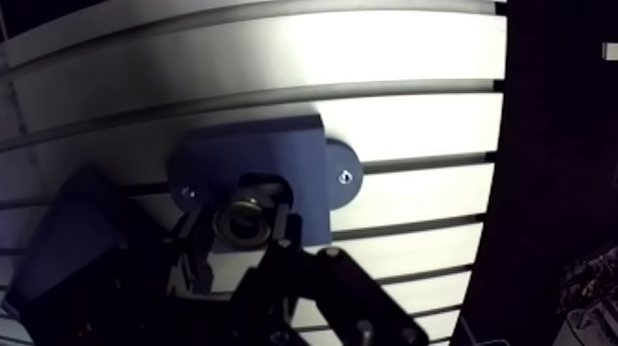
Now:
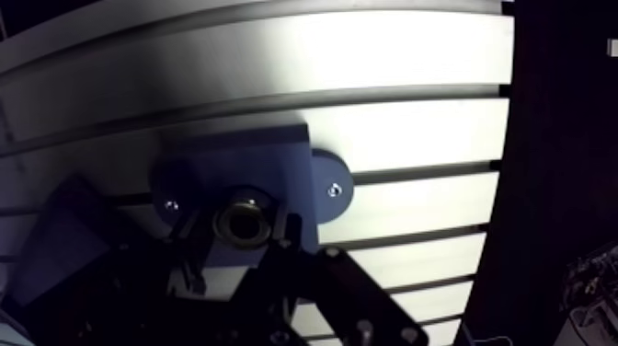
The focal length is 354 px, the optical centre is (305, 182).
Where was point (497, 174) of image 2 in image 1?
[492, 165]
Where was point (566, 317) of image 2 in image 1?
[563, 319]
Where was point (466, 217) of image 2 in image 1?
[464, 207]
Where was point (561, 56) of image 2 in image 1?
[557, 59]
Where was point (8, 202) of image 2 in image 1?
[18, 194]
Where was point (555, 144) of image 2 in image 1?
[551, 146]
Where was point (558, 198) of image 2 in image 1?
[555, 200]
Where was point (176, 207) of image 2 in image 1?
[192, 194]
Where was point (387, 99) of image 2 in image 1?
[389, 93]
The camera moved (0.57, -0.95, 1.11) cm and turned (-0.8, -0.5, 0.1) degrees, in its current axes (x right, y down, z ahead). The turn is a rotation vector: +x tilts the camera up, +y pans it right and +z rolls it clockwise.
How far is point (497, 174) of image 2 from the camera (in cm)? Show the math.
In image 1: (492, 165)
Lens distortion: too large to triangulate
Depth ~ 20.8 cm
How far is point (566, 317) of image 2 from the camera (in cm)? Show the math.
In image 1: (563, 319)
Lens distortion: too large to triangulate
Depth ~ 181.9 cm
